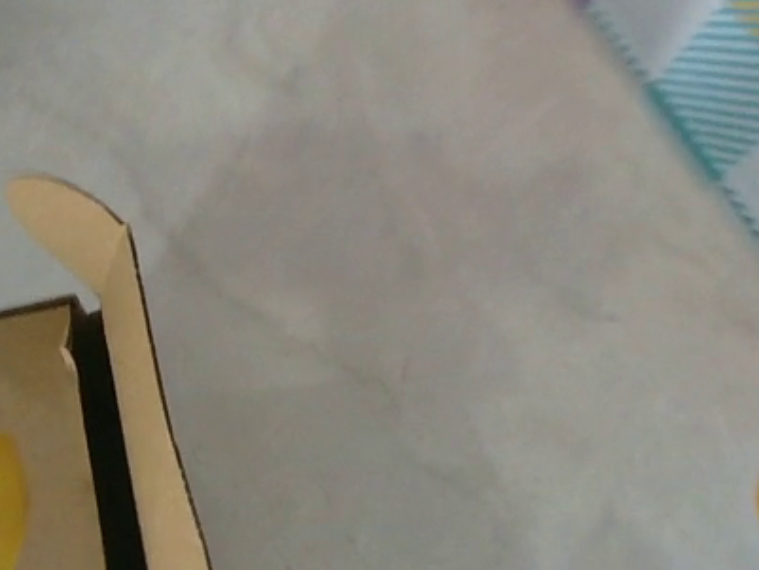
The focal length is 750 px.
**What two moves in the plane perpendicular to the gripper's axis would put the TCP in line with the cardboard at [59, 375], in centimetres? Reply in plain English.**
The sideways and vertical offset from the gripper's axis to the cardboard at [59, 375] is 9.7 cm to the left and 7.3 cm down.

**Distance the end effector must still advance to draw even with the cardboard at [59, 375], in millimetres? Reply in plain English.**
Only counting the approach direction, the cardboard at [59, 375] is forward of the fingertip plane by 104 mm.

